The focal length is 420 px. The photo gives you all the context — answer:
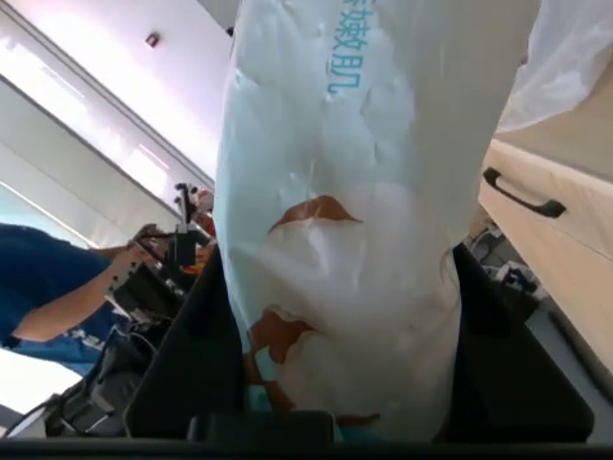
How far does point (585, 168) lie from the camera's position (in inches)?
12.96

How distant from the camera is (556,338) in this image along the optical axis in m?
1.242

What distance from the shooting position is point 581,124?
36.1 cm

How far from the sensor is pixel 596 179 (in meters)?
0.315

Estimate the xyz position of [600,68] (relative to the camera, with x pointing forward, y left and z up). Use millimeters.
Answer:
(367, -257, 140)

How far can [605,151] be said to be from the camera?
0.326 meters

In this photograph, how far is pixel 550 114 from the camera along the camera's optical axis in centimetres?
37.5

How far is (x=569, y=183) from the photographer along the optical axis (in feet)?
1.168

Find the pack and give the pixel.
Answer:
[343,191]

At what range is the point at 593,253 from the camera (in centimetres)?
47.1
